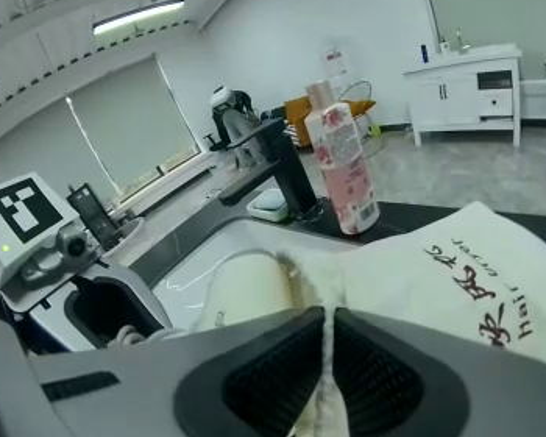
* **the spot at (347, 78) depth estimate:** 242.4 cm
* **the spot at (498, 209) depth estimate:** 96.3 cm
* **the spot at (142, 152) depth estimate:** 416.7 cm
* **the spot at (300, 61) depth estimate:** 287.1 cm
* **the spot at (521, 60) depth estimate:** 107.5 cm
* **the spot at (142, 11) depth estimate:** 212.3 cm
